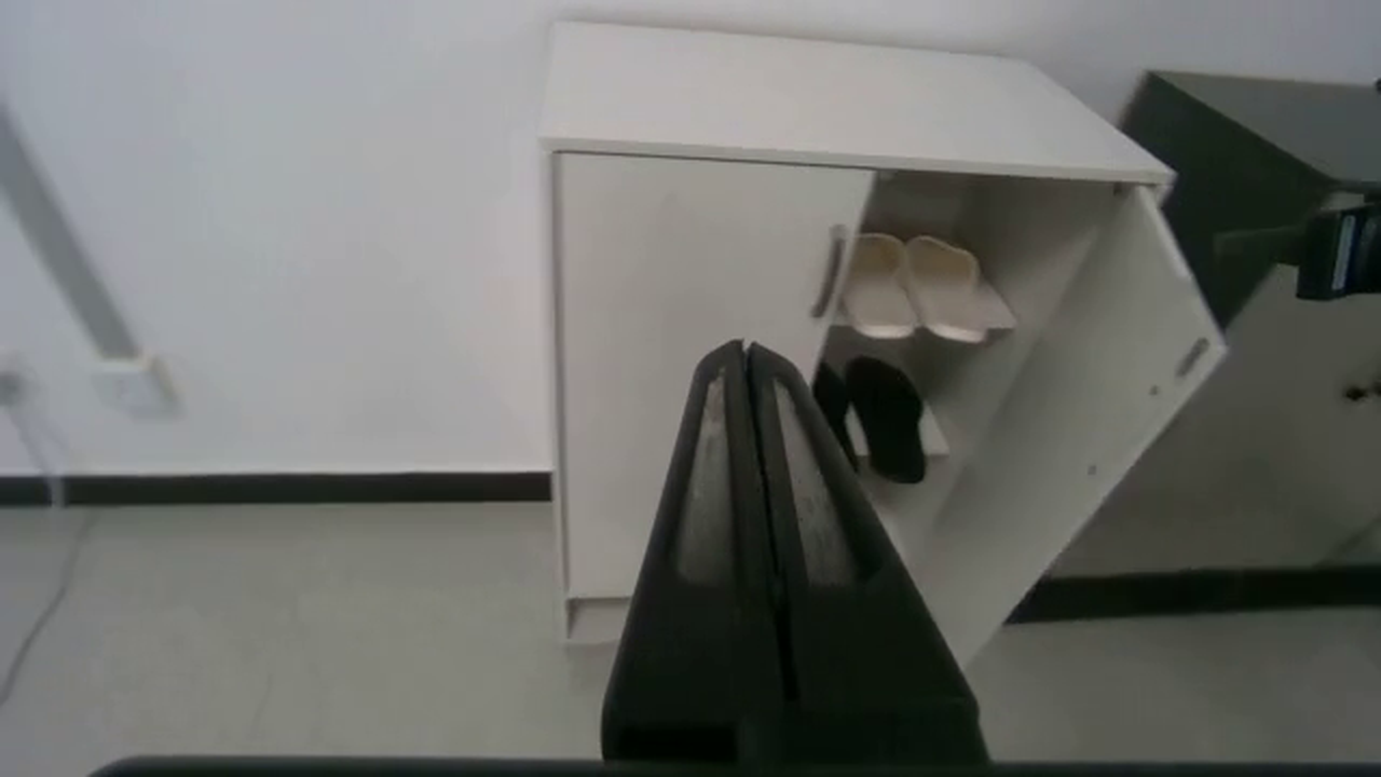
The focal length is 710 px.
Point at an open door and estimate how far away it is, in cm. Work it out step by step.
Position in the image: (1123, 411)
Opposite edges: (1009, 400), (1127, 467)
Apparent size = sqrt((1127 - 1009)^2 + (467 - 400)^2) = 136 px
Actual size ≈ 13.5 cm
Depth = focal length * actual size / apparent size = 710 * 13.5 / 136 = 70.5 cm
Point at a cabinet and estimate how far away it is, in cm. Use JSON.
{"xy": [821, 98], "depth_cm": 58.7}
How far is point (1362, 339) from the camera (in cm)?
73.6
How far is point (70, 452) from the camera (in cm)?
99.0
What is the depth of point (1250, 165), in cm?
66.1
